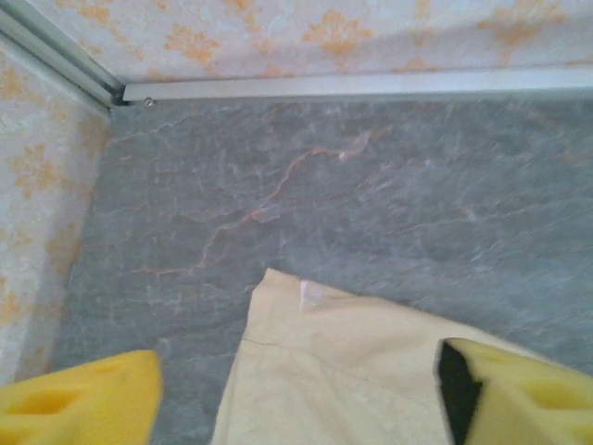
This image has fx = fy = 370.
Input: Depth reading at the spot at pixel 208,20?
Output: About 0.32 m.
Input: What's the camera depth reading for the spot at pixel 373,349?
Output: About 0.28 m.
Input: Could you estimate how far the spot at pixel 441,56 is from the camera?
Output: About 0.32 m.
